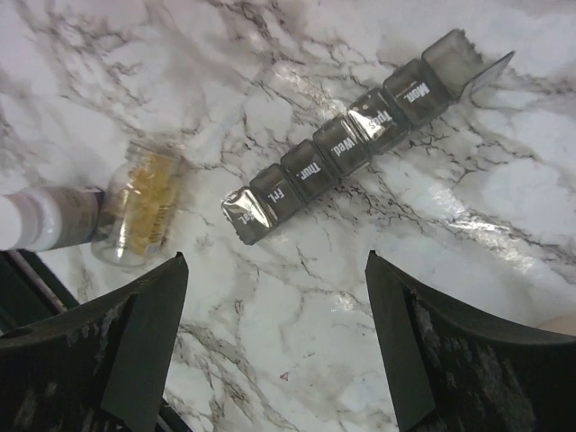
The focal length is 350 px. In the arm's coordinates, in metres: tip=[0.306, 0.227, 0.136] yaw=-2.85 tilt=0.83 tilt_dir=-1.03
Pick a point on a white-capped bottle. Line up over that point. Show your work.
White-capped bottle: pixel (47, 218)
Where the gripper would land: (325, 231)
Offset right in the picture ≈ -0.193 m
Offset up in the picture ≈ 0.013 m
Picture right, in the arm's axes = (cos(yaw), sin(yaw)) = (cos(-2.85), sin(-2.85)) = (-0.958, -0.287)
Picture up, in the arm's axes = (-sin(yaw), cos(yaw)) = (0.287, -0.958)
Move = offset right * picture right + offset up * picture up = -0.193 * (-0.958, -0.287) + 0.013 * (0.287, -0.958) = (0.189, 0.043) m
Goal = tip + move = (0.306, 0.227) + (0.189, 0.043) = (0.495, 0.270) m
Distance to move = sqrt(0.189^2 + 0.043^2) = 0.194 m
Lined up already (within 0.02 m)? 0.194 >= 0.02, so no
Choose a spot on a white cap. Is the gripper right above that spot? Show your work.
White cap: pixel (19, 213)
Where the gripper would land: (325, 231)
Offset right in the picture ≈ -0.198 m
Offset up in the picture ≈ 0.018 m
Picture right, in the arm's axes = (cos(yaw), sin(yaw)) = (cos(-2.85), sin(-2.85)) = (-0.958, -0.287)
Picture up, in the arm's axes = (-sin(yaw), cos(yaw)) = (0.287, -0.958)
Move = offset right * picture right + offset up * picture up = -0.198 * (-0.958, -0.287) + 0.018 * (0.287, -0.958) = (0.195, 0.040) m
Goal = tip + move = (0.306, 0.227) + (0.195, 0.040) = (0.501, 0.267) m
Distance to move = sqrt(0.195^2 + 0.040^2) = 0.199 m
Lined up (within 0.02 m)? 0.199 >= 0.02, so no
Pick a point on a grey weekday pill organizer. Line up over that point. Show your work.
Grey weekday pill organizer: pixel (451, 71)
Where the gripper would land: (325, 231)
Offset right in the picture ≈ 0.084 m
Offset up in the picture ≈ 0.105 m
Picture right, in the arm's axes = (cos(yaw), sin(yaw)) = (cos(-2.85), sin(-2.85)) = (-0.958, -0.287)
Picture up, in the arm's axes = (-sin(yaw), cos(yaw)) = (0.287, -0.958)
Move = offset right * picture right + offset up * picture up = 0.084 * (-0.958, -0.287) + 0.105 * (0.287, -0.958) = (-0.050, -0.125) m
Goal = tip + move = (0.306, 0.227) + (-0.050, -0.125) = (0.256, 0.102) m
Distance to move = sqrt((-0.050)^2 + (-0.125)^2) = 0.135 m
Lined up already (within 0.02 m)? 0.135 >= 0.02, so no
